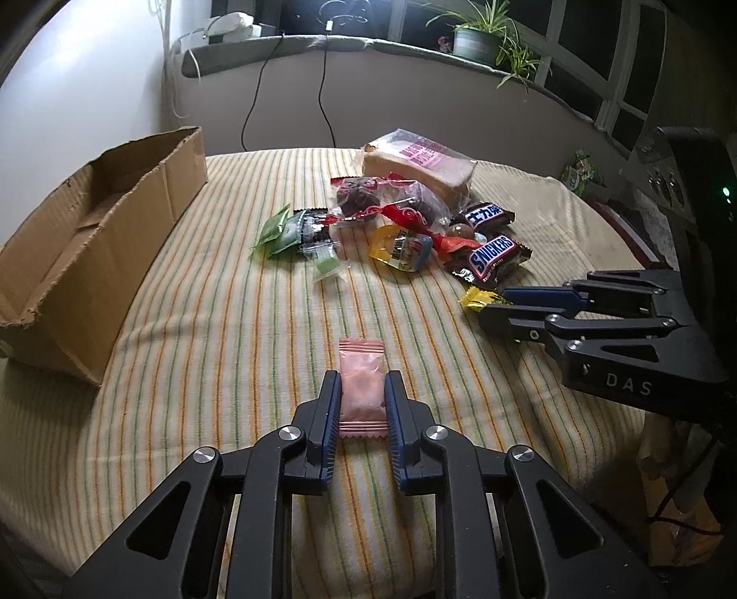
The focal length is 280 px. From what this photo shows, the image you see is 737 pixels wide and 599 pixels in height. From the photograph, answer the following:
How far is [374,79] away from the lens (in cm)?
48.5

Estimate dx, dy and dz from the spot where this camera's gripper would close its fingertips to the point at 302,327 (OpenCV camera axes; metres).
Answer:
(-0.032, -0.023, 0.017)

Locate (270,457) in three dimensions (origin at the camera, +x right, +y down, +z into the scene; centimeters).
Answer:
(-2.5, 4.1, 6.7)

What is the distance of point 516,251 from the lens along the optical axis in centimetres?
19.7

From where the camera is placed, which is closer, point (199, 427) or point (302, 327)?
point (199, 427)

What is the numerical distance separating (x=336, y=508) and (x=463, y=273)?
0.163 m

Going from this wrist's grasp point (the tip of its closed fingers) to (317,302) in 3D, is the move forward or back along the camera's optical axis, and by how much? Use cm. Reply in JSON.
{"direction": "forward", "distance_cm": 3.0}

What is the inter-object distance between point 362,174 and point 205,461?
0.292 metres

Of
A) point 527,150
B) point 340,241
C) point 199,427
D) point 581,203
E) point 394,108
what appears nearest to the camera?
point 199,427

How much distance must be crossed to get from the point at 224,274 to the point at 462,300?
0.503ft

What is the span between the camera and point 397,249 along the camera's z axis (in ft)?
0.605

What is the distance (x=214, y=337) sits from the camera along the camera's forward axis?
0.136 metres

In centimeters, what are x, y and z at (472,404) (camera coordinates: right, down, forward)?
(5.5, 4.9, 12.9)

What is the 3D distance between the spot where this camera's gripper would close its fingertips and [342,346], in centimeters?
2.0

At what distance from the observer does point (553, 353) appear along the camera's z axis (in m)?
0.104

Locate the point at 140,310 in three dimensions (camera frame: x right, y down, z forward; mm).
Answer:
(-140, 3, 139)

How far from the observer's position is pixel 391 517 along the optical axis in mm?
91

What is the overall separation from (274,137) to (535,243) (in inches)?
22.88

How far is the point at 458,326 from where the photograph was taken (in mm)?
162

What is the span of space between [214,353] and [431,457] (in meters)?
0.114

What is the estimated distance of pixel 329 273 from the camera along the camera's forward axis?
17.1cm

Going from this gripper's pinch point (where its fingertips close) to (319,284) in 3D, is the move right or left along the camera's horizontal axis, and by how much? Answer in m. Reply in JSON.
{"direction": "left", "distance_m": 0.026}

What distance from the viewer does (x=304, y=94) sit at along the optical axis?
0.485 metres

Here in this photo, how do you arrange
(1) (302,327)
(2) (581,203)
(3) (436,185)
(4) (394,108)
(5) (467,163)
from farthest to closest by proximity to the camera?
(4) (394,108) → (2) (581,203) → (5) (467,163) → (3) (436,185) → (1) (302,327)

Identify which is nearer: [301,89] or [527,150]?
[301,89]

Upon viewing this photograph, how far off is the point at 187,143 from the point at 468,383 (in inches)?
10.92
